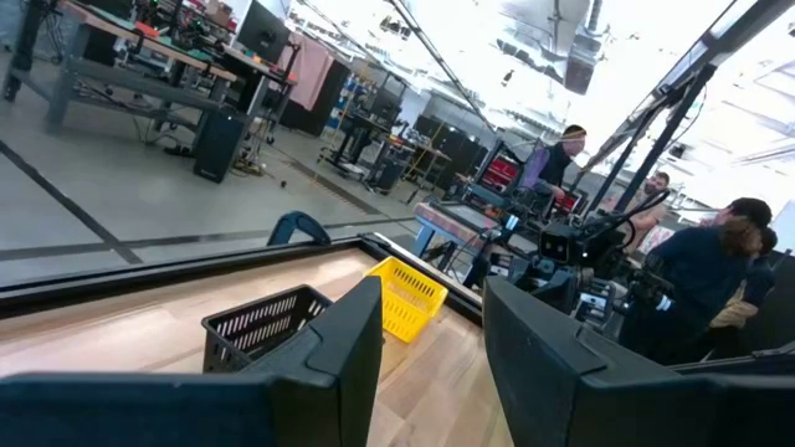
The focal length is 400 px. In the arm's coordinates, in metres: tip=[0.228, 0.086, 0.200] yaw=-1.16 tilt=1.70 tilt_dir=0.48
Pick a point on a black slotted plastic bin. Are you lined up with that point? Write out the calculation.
Black slotted plastic bin: pixel (250, 328)
Where the gripper would land if lowered straight down: below the image
Offset right in the image ≈ -0.079 m
Offset up in the image ≈ 0.245 m
Image right, in the arm's axes = (cos(yaw), sin(yaw)) = (cos(-1.16), sin(-1.16)) = (0.399, -0.917)
Image up, in the arm's axes = (-sin(yaw), cos(yaw)) = (0.917, 0.399)
Move = offset right * image right + offset up * image up = -0.079 * (0.399, -0.917) + 0.245 * (0.917, 0.399) = (0.193, 0.170) m
New position = tip + move = (0.228, 0.086) + (0.193, 0.170) = (0.421, 0.256) m
Distance to move = sqrt(0.193^2 + 0.170^2) = 0.257 m
Lined up (within 0.02 m)? 0.257 >= 0.02, so no
